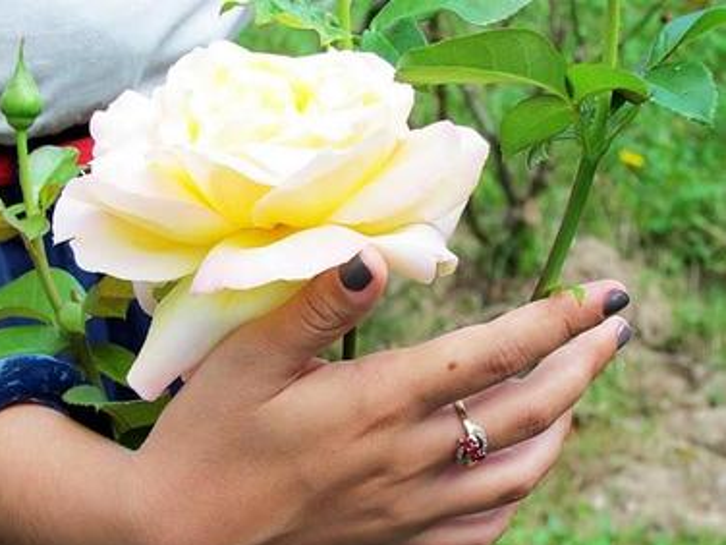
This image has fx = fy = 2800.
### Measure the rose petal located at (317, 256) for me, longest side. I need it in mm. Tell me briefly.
The longest visible dimension of the rose petal located at (317, 256) is 71 mm.

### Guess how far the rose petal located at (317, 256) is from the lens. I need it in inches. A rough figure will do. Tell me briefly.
The estimated depth of the rose petal located at (317, 256) from the camera is 31 in.

